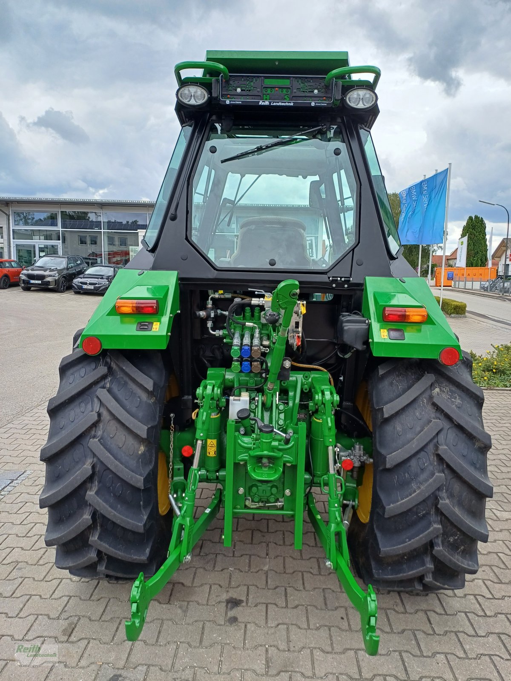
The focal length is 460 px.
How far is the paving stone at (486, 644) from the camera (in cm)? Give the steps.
Edge pixels: (463, 646), (510, 646)
Actual size ≈ 22.6 cm
Size in the image = 510 − 463 = 47 px
Depth = focal length × actual size ÷ size in the image = 460 × 22.6 ÷ 47 = 221.2 cm
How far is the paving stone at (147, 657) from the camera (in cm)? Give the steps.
Edge pixels: (128, 662), (171, 661)
Actual size ≈ 19.1 cm
Size in the image = √((171 − 128)² + (662 − 661)²) = 43 px
Depth = focal length × actual size ÷ size in the image = 460 × 19.1 ÷ 43 = 204.3 cm
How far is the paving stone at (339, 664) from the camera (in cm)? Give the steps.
Edge pixels: (312, 676), (361, 676)
Actual size ≈ 21.6 cm
Size in the image = 361 − 312 = 49 px
Depth = focal length × actual size ÷ size in the image = 460 × 21.6 ÷ 49 = 202.8 cm
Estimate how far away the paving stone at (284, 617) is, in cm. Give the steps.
Edge pixels: (266, 615), (306, 615)
Actual size ≈ 20.0 cm
Size in the image = 306 − 266 = 40 px
Depth = focal length × actual size ÷ size in the image = 460 × 20.0 ÷ 40 = 230.0 cm
